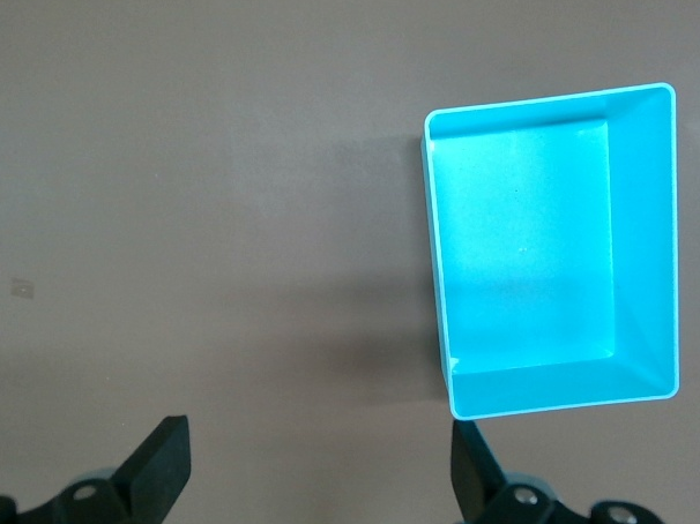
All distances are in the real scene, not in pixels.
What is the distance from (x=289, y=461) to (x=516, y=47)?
1.910 ft

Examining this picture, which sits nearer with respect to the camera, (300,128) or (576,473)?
(300,128)

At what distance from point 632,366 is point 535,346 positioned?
0.358ft

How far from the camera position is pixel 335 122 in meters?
0.53

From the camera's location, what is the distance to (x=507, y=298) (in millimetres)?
550

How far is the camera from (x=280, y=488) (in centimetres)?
58.7

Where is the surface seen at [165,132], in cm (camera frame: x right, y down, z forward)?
(-22.0, -15.5, 53.6)

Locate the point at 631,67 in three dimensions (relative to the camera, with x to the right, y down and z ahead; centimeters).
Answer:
(32.7, -22.6, 51.4)

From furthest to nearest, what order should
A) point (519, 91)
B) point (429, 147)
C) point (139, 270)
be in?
1. point (139, 270)
2. point (519, 91)
3. point (429, 147)

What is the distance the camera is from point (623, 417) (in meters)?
0.56

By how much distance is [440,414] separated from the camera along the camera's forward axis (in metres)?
0.57

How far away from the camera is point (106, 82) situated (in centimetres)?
53.0

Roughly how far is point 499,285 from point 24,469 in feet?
2.19

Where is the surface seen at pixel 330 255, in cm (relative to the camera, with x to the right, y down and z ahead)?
(-2.3, -0.8, 54.9)

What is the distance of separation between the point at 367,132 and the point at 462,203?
14.2 centimetres

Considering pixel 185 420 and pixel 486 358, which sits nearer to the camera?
pixel 185 420

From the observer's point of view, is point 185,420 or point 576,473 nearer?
point 185,420

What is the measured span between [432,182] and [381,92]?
15.4 cm

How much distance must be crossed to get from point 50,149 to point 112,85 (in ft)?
0.36

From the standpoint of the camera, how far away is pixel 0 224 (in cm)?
55.1

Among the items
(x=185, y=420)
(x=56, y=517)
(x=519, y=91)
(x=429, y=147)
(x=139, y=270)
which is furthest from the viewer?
(x=139, y=270)

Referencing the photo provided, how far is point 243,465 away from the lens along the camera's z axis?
584mm

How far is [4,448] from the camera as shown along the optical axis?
1.925 ft
